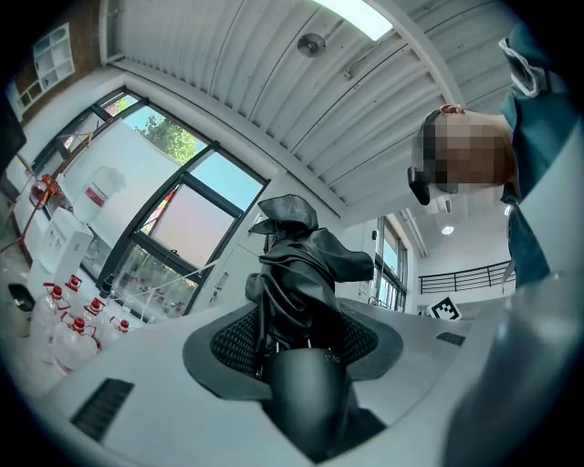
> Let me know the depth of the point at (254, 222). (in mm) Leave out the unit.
984
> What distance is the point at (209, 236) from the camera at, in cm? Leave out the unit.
157.5
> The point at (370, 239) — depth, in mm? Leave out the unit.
2921
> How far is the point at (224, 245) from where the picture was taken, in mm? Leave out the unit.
1555
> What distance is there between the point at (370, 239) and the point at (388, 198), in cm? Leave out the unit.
138.9
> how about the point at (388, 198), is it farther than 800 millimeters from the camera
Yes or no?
Yes.
